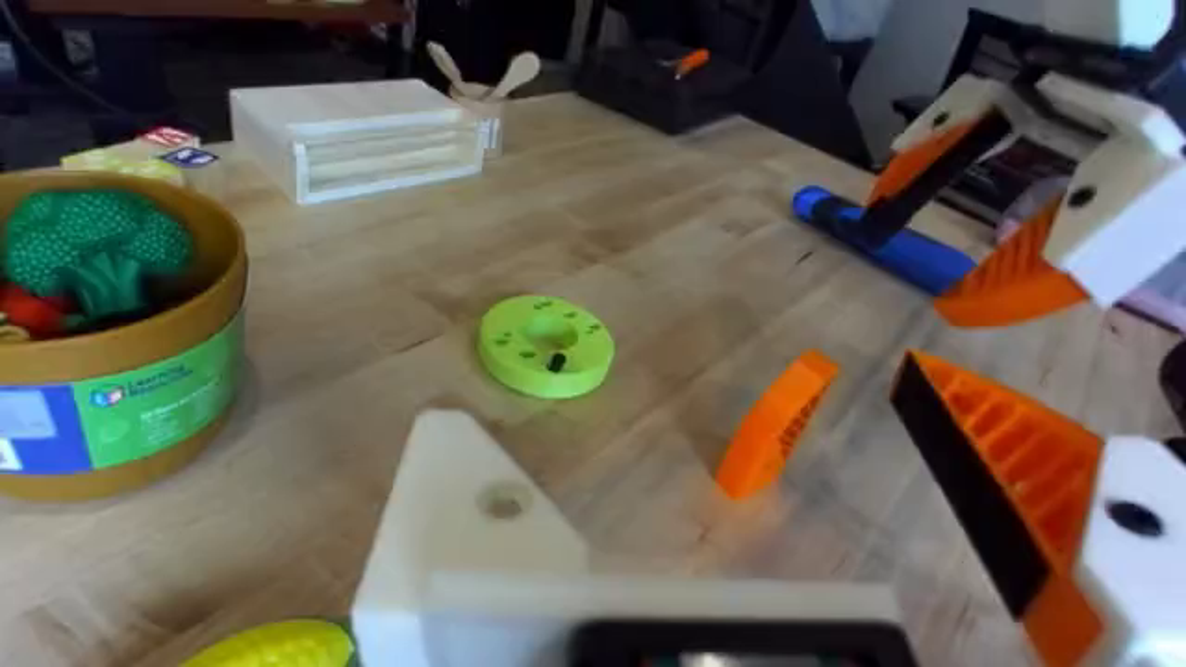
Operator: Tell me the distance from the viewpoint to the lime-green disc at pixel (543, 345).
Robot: approximately 46.3 centimeters
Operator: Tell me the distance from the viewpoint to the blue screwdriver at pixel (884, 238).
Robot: approximately 40.5 centimeters
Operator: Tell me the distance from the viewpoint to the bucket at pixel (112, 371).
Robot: approximately 26.5 centimeters
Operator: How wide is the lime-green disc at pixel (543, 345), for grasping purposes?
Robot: approximately 9.1 centimeters
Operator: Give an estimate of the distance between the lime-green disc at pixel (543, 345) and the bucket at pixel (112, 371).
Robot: approximately 25.2 centimeters
